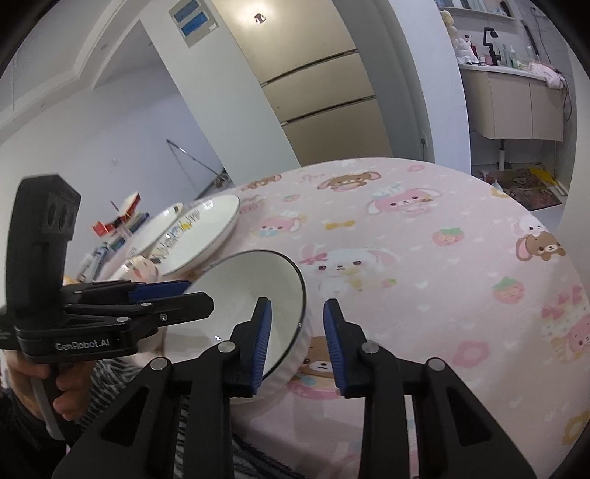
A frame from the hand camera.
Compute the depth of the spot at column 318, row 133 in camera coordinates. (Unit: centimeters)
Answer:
It's about 107.6 cm away.
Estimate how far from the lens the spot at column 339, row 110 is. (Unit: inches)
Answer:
That's 37.6 in.
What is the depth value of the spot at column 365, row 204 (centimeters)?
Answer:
I'd estimate 27.0 cm.
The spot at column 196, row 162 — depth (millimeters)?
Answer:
3140 mm from the camera.
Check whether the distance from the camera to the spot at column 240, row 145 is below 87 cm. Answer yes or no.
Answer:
No
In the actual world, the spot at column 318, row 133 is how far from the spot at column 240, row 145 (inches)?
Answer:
roughly 39.6 in
